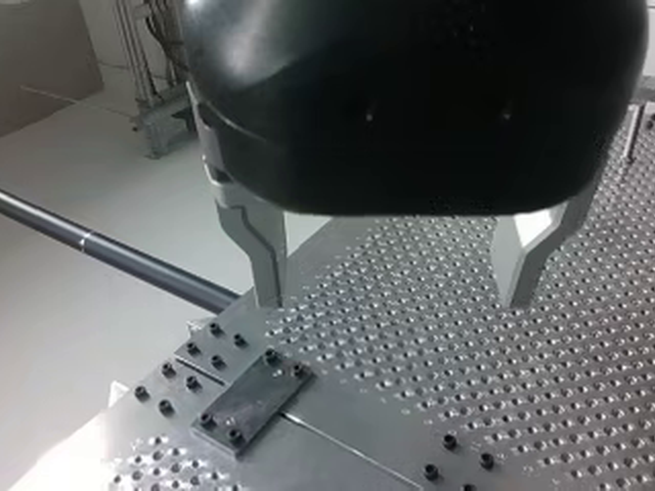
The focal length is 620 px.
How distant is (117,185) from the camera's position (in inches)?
87.09

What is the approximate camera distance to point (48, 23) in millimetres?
2574

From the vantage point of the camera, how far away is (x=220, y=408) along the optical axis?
0.502 meters

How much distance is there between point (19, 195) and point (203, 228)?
2.380 feet

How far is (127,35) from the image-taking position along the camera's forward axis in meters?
2.284

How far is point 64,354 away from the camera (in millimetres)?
1598

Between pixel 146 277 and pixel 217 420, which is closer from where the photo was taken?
pixel 217 420

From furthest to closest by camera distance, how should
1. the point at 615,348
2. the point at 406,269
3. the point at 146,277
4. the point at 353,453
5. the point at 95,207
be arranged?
the point at 95,207, the point at 146,277, the point at 406,269, the point at 615,348, the point at 353,453

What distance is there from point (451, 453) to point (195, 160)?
2015 mm

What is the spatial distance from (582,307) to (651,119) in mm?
451

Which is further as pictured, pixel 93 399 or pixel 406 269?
pixel 93 399

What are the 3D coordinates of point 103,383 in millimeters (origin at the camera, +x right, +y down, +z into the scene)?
(-539, 333, 1509)

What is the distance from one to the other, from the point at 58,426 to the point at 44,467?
1044 mm

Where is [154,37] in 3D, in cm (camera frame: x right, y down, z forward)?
(-62.5, -75.1, 230.5)

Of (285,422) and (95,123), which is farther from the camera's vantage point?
(95,123)

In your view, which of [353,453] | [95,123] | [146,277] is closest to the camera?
[353,453]

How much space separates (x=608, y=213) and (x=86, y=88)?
2.600 meters

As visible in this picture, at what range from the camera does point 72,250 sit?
1.968 meters

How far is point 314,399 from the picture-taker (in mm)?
507

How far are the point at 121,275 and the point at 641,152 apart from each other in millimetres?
1474

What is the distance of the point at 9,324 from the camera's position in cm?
170.9

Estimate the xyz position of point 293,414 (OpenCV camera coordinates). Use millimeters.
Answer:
(-27, 136, 496)

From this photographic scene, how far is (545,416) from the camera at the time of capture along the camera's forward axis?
18.89 inches
